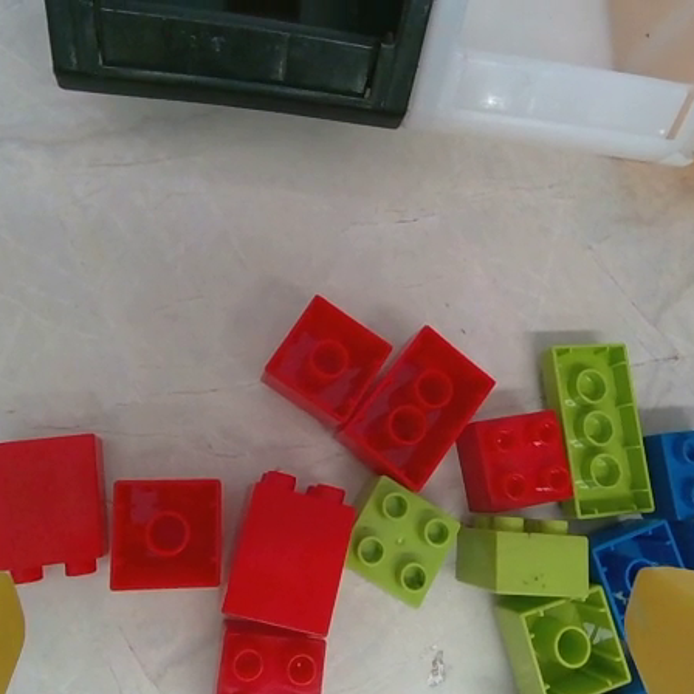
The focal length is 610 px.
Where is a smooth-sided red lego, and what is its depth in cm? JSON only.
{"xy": [45, 480], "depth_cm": 18.4}
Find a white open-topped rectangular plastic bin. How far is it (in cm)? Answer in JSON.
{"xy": [625, 78], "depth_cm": 22.0}
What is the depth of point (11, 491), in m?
0.182
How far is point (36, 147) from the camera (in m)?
0.221
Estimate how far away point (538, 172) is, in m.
0.259
